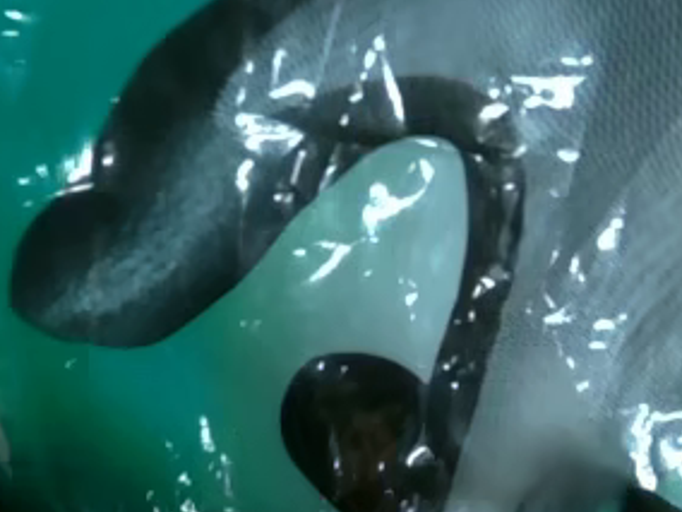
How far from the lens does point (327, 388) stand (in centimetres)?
8.6

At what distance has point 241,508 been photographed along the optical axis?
0.292 ft

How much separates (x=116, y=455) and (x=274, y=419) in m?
0.018

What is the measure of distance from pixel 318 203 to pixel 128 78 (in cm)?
2.2

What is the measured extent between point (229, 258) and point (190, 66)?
0.064ft

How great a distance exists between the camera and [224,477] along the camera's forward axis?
87 millimetres

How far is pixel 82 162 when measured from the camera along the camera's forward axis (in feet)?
0.243

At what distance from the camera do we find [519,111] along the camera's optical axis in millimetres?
79

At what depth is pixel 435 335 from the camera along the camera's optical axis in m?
0.087

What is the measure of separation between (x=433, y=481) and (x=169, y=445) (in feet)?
0.103

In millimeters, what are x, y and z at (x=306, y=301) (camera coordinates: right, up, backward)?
(-4, -5, -82)

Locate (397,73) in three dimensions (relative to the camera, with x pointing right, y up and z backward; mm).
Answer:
(5, 18, -76)

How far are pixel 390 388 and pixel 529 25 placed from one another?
0.135 ft

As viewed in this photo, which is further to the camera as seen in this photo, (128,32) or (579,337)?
(579,337)

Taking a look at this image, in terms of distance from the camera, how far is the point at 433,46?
76 millimetres

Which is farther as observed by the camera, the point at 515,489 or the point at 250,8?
the point at 515,489

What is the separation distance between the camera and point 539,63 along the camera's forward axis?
78mm

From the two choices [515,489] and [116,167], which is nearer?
[116,167]

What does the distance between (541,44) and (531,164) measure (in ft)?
0.040

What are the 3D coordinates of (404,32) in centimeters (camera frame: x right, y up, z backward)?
(0.6, 2.1, -7.5)

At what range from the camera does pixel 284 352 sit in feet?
0.276
